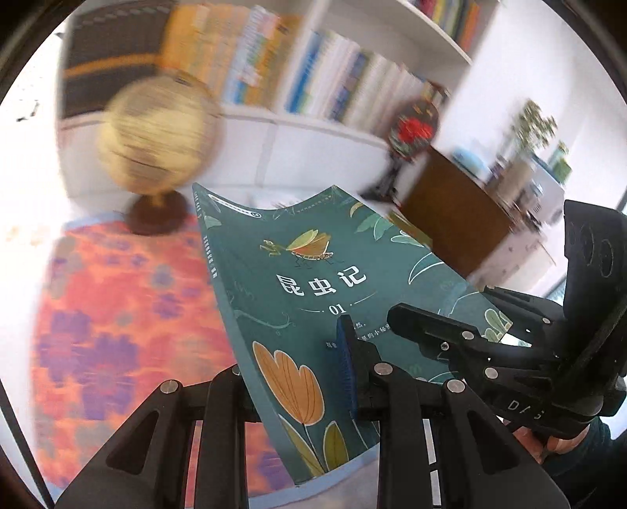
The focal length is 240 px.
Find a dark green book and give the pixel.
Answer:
[313, 298]

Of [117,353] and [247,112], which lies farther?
[247,112]

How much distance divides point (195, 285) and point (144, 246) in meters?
0.117

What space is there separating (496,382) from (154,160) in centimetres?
36.7

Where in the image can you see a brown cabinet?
[451, 219]

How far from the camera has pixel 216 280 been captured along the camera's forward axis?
0.103m

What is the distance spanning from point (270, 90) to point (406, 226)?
518 mm

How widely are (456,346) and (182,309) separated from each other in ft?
1.011

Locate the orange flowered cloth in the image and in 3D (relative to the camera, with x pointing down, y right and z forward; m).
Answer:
(117,313), at (0.070, -0.255, 0.237)

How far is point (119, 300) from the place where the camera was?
248 mm

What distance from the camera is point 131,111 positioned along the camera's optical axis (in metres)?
0.188

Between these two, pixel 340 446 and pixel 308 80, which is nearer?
pixel 340 446

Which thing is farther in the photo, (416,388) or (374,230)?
(374,230)

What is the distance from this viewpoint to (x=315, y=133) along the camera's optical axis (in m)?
0.500

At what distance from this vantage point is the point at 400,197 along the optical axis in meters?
0.779

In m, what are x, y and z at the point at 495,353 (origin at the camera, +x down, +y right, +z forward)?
(0.045, 0.090, 0.085)

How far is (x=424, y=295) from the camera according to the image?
0.148 m

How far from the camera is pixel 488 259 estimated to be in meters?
0.526

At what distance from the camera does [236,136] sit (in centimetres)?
43.5

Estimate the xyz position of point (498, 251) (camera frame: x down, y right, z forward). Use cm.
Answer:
(-2.7, 51.8, 51.8)

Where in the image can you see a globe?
(156,129)
